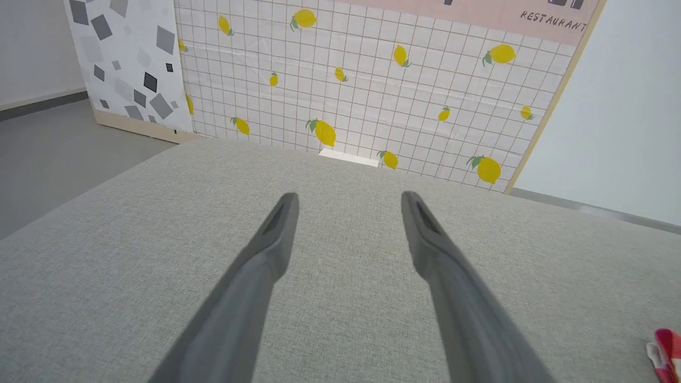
**Question:** Pixel column 575, row 257 is how far from the camera? Answer in m. No need to be exact.
**Answer:** roughly 0.29 metres

**Question:** Checking: how far is pixel column 174, row 227 from my camera right now? Answer in m. No need to be exact.
**Answer:** roughly 0.26 metres

**Question:** Can you measure pixel column 174, row 227 to pixel column 135, row 22? Answer in m. No need to be exact.
**Answer:** roughly 0.99 metres

**Question:** So which is further, pixel column 167, row 88 or pixel column 465, row 38?
**Answer:** pixel column 167, row 88

